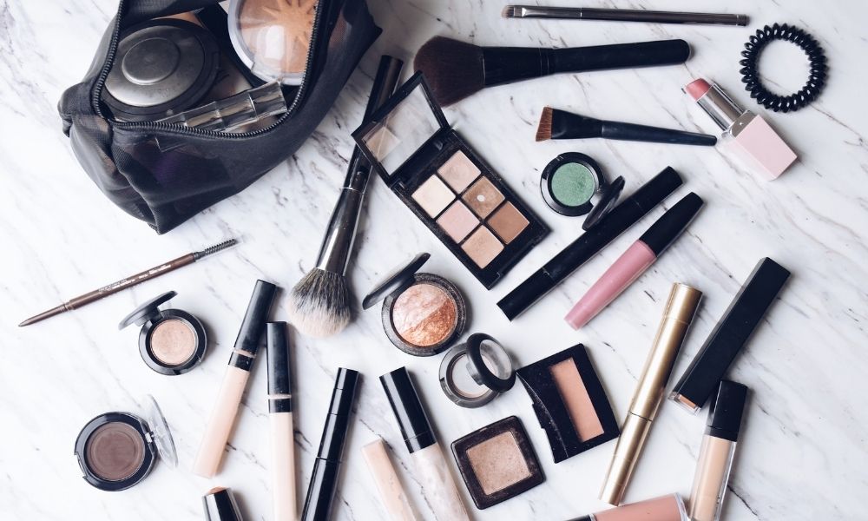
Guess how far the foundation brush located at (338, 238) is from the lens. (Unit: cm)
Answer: 56.6 centimetres.
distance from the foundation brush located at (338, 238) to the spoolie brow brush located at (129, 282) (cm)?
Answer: 13.1 centimetres.
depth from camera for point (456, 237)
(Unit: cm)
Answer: 57.0 centimetres.
